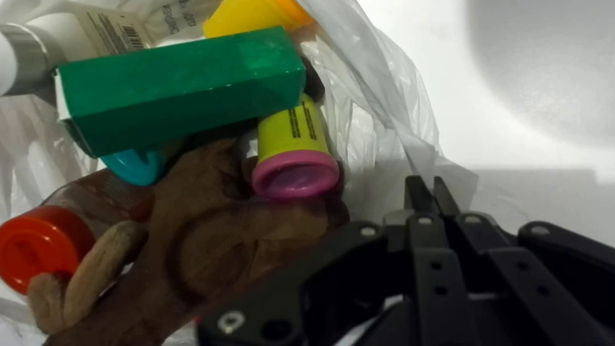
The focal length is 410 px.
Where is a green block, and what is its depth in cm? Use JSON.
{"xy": [182, 88], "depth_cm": 19.4}
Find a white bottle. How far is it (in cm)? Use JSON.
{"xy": [55, 40], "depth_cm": 18.9}
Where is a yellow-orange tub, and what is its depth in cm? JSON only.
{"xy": [255, 4], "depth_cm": 22.4}
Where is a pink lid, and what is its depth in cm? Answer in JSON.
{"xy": [293, 157], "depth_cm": 22.3}
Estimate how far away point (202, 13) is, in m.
0.27
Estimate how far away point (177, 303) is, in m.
0.19
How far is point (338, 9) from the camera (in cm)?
20.4
